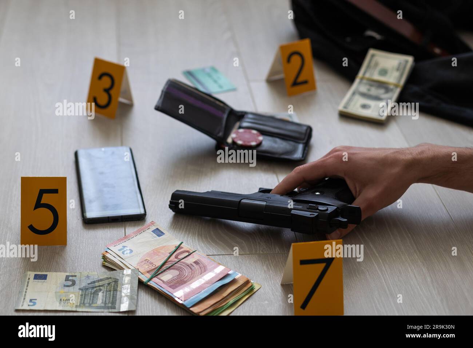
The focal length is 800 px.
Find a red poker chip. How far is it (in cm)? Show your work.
Location: (247, 138)
Edge pixels: (231, 135), (262, 139)
Apparent size = √((262 − 231)² + (139 − 135)²) = 31 px
Actual size ≈ 4.0 cm
Distance from the camera = focal length × actual size ÷ apparent size = 800 × 4.0 ÷ 31 = 103.2 cm
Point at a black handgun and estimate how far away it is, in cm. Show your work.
Location: (277, 208)
Edge pixels: (169, 203), (361, 210)
Apparent size = √((361 − 169)² + (210 − 203)²) = 192 px
Actual size ≈ 20.2 cm
Distance from the camera = focal length × actual size ÷ apparent size = 800 × 20.2 ÷ 192 = 84.2 cm
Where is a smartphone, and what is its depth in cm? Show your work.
Location: (108, 185)
Edge pixels: (95, 148), (122, 220)
Apparent size = √((122 − 95)² + (220 − 148)²) = 77 px
Actual size ≈ 8.8 cm
Distance from the camera = focal length × actual size ÷ apparent size = 800 × 8.8 ÷ 77 = 91.4 cm
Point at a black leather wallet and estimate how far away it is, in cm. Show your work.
Location: (232, 120)
Edge pixels: (160, 96), (307, 149)
Apparent size = √((307 − 160)² + (149 − 96)²) = 156 px
Actual size ≈ 19.7 cm
Distance from the camera = focal length × actual size ÷ apparent size = 800 × 19.7 ÷ 156 = 101.0 cm
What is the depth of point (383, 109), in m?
1.105
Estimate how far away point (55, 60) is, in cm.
120.3
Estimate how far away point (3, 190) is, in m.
0.909
